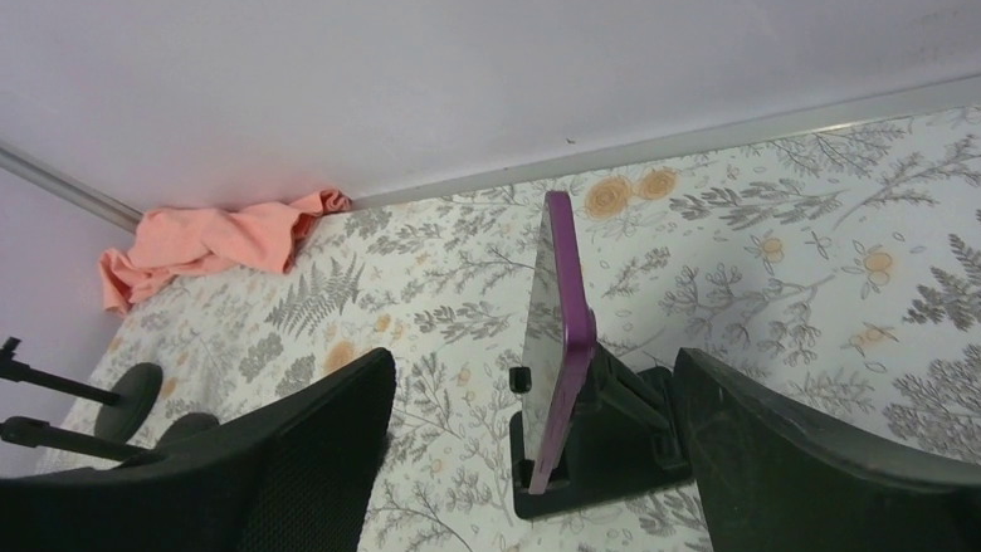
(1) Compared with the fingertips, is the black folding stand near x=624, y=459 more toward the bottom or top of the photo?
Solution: bottom
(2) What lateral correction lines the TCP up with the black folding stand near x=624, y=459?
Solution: right: 5.0cm
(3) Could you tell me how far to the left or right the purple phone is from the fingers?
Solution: right: 0.8cm
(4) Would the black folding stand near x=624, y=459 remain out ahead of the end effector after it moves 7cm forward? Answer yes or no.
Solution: no
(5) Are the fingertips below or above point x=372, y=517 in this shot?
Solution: above
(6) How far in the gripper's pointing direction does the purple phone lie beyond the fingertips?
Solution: 1.6cm
